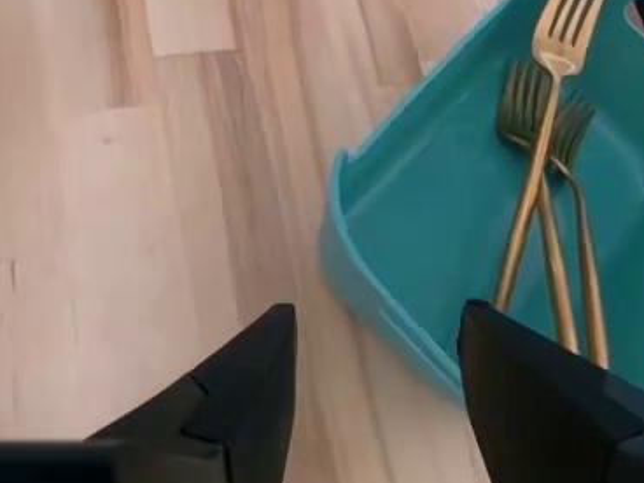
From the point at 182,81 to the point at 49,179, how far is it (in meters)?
0.078

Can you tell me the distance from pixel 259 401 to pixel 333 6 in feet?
0.917

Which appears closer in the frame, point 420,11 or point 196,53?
point 196,53

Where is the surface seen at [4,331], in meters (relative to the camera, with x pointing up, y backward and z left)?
(-0.037, -0.235, 0.131)

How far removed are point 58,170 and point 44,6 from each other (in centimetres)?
8.8

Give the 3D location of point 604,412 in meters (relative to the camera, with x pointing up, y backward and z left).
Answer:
(-0.020, -0.065, -0.033)

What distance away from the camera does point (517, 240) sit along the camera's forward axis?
9.89 inches

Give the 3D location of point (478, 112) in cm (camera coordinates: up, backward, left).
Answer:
(6.9, -29.9, -8.4)

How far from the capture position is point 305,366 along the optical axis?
254 mm

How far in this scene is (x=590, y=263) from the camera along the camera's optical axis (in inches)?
9.25

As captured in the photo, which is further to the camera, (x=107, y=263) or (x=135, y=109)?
(x=135, y=109)

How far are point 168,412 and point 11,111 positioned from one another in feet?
0.804

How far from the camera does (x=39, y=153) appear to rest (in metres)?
0.257

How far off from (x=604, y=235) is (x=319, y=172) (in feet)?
0.506

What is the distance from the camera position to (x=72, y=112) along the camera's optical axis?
265 millimetres

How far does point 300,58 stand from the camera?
29.5 centimetres

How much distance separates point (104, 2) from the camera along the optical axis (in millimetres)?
282

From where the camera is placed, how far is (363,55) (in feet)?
0.992

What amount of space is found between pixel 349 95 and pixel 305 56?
0.031 meters

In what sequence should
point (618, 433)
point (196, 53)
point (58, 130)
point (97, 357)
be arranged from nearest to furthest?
point (618, 433), point (97, 357), point (58, 130), point (196, 53)

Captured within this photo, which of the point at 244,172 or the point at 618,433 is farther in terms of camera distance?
the point at 244,172

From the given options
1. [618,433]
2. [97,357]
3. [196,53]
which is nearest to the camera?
[618,433]

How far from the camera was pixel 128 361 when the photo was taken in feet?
0.791
